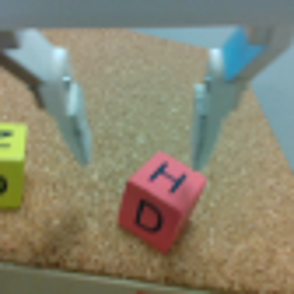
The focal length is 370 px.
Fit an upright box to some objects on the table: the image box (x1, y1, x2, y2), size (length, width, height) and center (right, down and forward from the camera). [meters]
red letter cube: [119, 150, 206, 252], [0.035, 0.034, 0.037], [0.009, 0.032, 0.209] m

